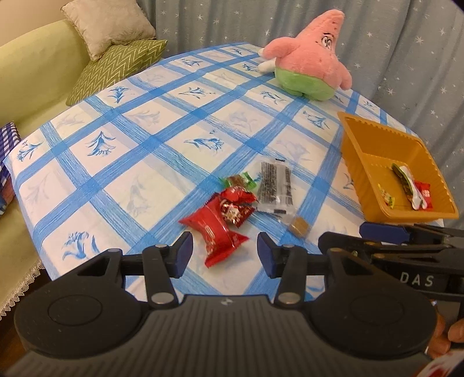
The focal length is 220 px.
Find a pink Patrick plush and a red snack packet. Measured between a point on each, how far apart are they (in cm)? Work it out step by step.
Pink Patrick plush: at (308, 67), depth ~ 38.9 cm
Red snack packet: at (206, 220), depth ~ 20.9 cm
Difference in the image plane ~ 34.2 cm
Depth difference = 38.9 - 20.9 = 18.0 cm
Straight-line distance = sqrt(difference in the image plane**2 + depth difference**2) = sqrt(34.2**2 + 18.0**2) = 38.6 cm
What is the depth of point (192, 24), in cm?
84.0
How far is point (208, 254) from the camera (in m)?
0.200
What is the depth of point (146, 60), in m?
0.807
